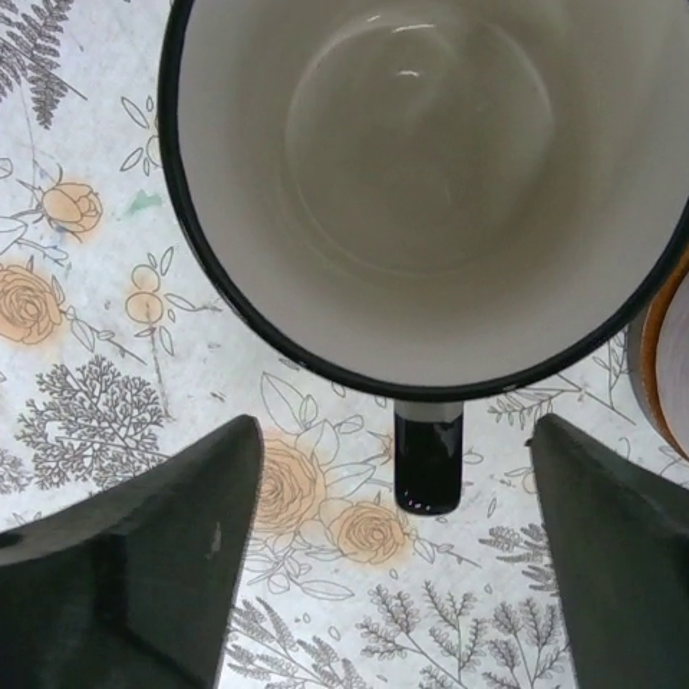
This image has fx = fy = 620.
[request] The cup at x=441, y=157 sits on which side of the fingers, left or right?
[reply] Pretty sure it's right.
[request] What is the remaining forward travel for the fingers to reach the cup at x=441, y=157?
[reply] It's 3.2 in.
